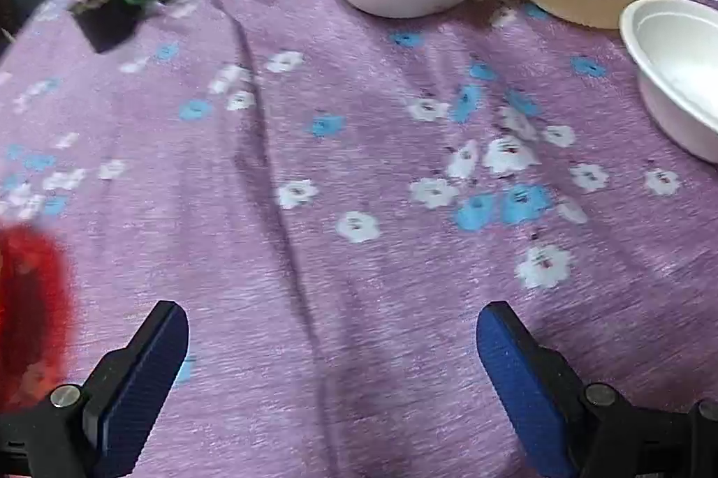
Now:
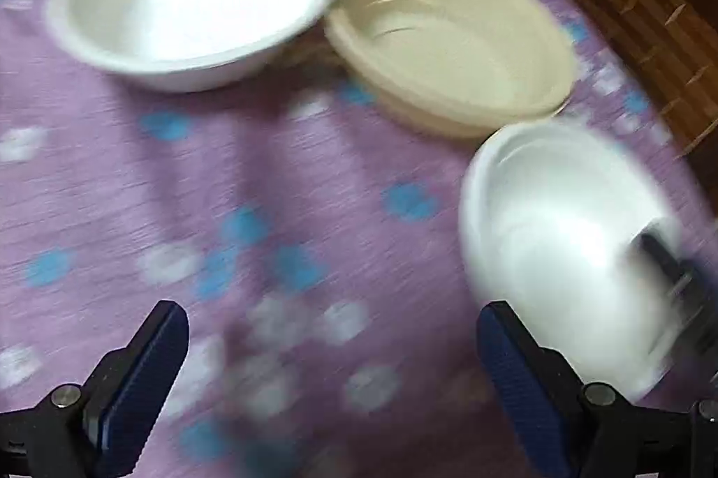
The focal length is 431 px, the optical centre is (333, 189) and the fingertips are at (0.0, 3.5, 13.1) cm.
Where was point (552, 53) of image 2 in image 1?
out of view
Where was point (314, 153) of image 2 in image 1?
[515, 44]
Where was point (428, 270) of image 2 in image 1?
[610, 106]
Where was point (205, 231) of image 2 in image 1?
[450, 88]
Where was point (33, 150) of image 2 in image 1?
[296, 64]
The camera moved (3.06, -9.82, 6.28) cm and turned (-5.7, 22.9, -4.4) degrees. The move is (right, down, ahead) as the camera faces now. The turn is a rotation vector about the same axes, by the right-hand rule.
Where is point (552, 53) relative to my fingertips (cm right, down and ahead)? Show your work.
In image 1: out of view, so can't triangulate
Estimated depth ≈ 22.3 cm
Right of the camera ≈ 13.0 cm
Down from the camera ≈ -8.1 cm
From the fingertips = (right, down, depth) - fingertips = (13.0, -8.1, 22.3) - (0.0, 3.5, 13.1) = (13.0, -11.6, 9.2) cm
Would closing now pinch that exact spot? no
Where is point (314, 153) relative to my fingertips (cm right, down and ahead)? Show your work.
In image 1: (515, 44)
Lens distortion: too large to triangulate
Estimated depth ≈ 20.6 cm
Right of the camera = (x - centre x) × depth / focal length = (314 - 333) × 20.6 / 431 = -0.9 cm
Down from the camera = (y - centre y) × depth / focal length = (153 - 189) × 20.6 / 431 = -1.7 cm
From the fingertips = (right, down, depth) - fingertips = (-0.9, -1.7, 20.6) - (0.0, 3.5, 13.1) = (-0.9, -5.2, 7.5) cm
Would closing now pinch that exact spot? no
